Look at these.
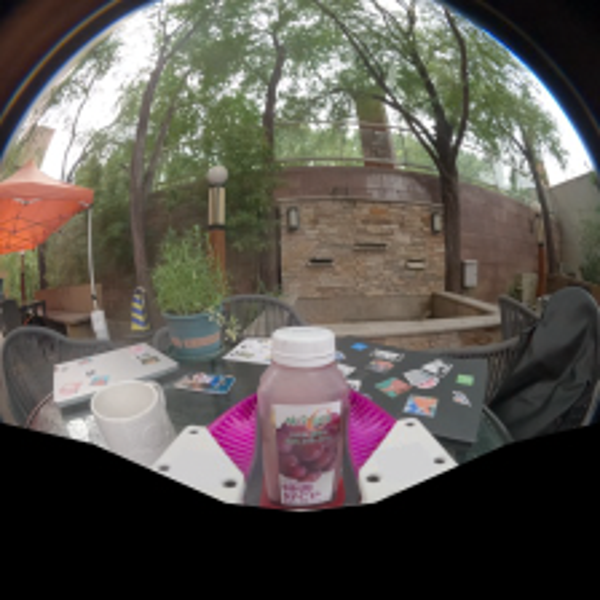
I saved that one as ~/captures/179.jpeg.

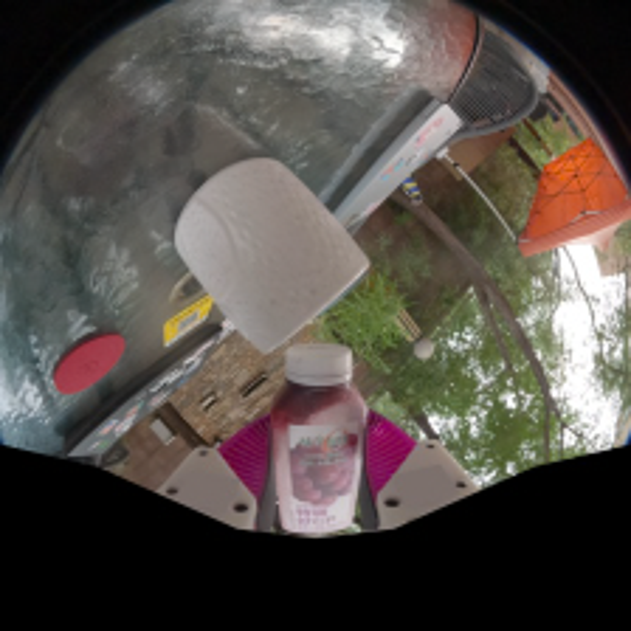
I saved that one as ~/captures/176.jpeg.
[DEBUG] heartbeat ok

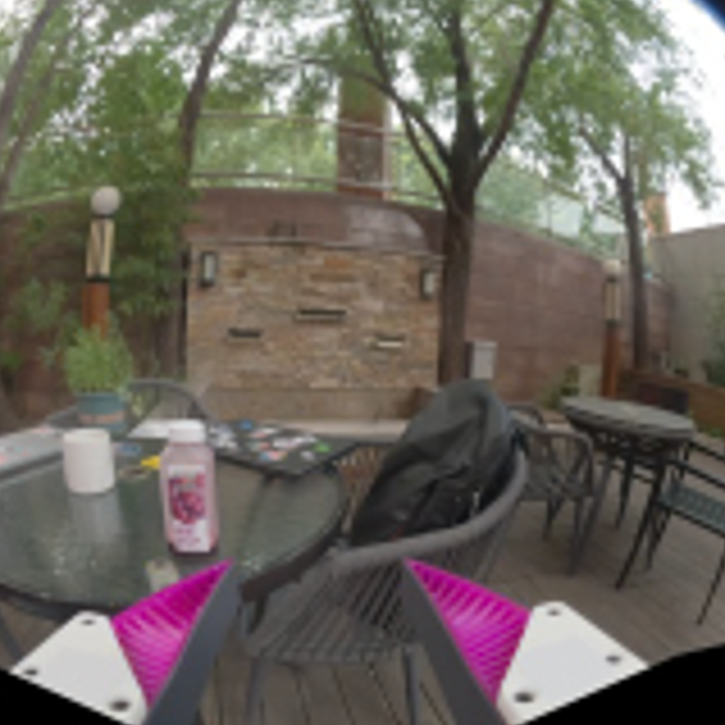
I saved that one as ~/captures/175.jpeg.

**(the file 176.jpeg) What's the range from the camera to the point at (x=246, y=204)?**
0.13 metres.

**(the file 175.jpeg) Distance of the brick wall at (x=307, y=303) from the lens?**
Approximately 3.62 metres.

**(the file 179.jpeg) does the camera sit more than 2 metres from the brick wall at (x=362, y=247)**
Yes.

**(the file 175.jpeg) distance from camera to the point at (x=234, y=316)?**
3.41 metres.

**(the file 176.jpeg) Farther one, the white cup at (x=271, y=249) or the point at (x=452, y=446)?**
The point at (x=452, y=446) lies farther out.

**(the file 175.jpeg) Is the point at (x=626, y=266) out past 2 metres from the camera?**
Yes.

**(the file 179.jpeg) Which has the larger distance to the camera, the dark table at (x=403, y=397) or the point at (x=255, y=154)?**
The point at (x=255, y=154), I'd say.

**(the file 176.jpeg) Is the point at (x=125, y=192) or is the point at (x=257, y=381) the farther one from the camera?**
The point at (x=257, y=381) is farther.

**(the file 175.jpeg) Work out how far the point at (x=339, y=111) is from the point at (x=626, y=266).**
Roughly 4.26 metres.

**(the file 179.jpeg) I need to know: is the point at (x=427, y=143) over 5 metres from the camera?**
No.

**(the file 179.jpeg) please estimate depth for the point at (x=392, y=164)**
Approximately 2.83 metres.

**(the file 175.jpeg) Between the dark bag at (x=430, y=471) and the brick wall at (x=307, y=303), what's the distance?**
Around 3.07 metres.

